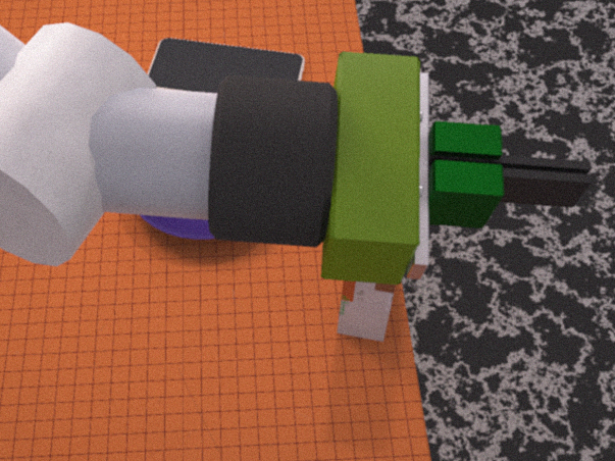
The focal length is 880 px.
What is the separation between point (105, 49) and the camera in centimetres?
35.3

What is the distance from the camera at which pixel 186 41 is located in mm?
926

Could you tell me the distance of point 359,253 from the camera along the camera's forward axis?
0.344 meters

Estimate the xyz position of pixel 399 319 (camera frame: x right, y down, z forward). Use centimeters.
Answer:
(7.8, 7.6, 75.3)

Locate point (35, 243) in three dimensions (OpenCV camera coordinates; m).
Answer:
(-0.111, 0.005, 0.354)

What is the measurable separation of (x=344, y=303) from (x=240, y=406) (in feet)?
0.385

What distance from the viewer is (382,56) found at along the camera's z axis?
1.200ft

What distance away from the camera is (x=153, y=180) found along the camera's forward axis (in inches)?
13.50

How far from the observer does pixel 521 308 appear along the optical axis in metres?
1.804

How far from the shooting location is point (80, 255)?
77.9 cm

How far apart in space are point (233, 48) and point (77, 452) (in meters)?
0.450

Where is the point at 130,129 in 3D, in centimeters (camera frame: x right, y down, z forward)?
(-6.9, -4.0, 34.1)

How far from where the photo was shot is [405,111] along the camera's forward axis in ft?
1.168

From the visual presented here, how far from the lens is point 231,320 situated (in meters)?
0.747
